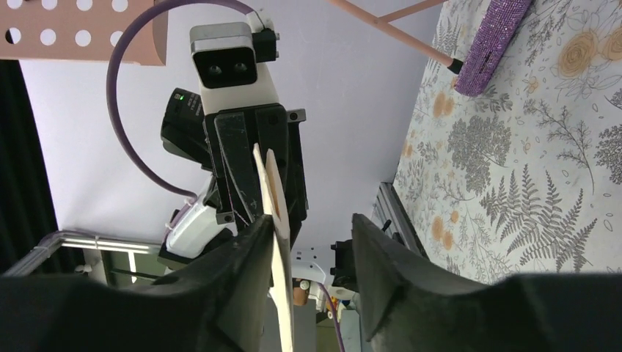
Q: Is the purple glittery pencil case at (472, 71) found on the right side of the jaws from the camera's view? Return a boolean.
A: True
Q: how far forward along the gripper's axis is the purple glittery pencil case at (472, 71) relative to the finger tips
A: Approximately 288 mm
